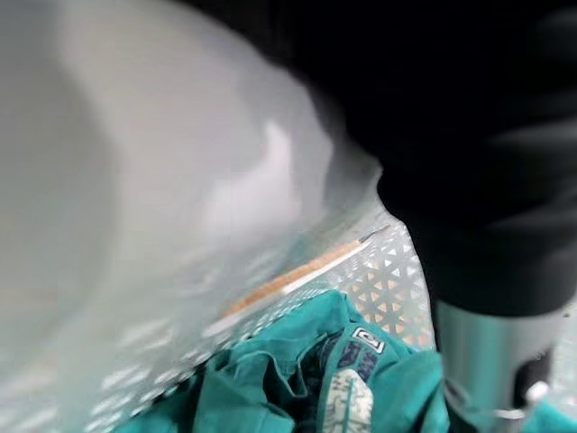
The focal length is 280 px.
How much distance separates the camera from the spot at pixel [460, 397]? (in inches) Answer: 3.1
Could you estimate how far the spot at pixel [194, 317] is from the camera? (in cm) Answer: 7.3
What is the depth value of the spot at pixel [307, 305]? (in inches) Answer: 8.7
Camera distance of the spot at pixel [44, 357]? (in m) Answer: 0.044
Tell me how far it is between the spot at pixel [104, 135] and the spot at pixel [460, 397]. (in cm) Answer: 9.8
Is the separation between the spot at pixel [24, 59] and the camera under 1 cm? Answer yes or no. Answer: no
